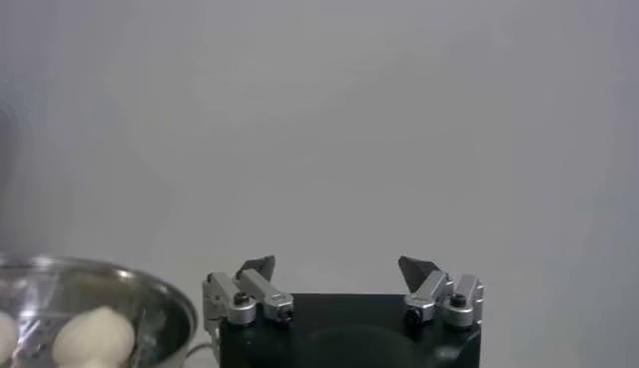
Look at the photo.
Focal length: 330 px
how far between the pot at (x=164, y=312) and point (x=212, y=95)
No need to be exact.
Answer:
~439 mm
Is point (x=124, y=207) or is the pot at (x=164, y=312) the farther one from the camera?
Answer:
Point (x=124, y=207), it's more distant.
dist point (x=338, y=337) to point (x=185, y=103)? No need to be exact.
Answer:
Somewhere around 689 mm.
I need to know if point (x=36, y=63) is closer than 2000 mm to the camera.
Answer:
Yes
Could you check which is nearer to the camera, point (x=338, y=337) or point (x=81, y=144)?
Answer:
point (x=338, y=337)
How far is point (x=185, y=103) from where the picture was taken? No need to be exact.
Answer:
Close to 702 mm.
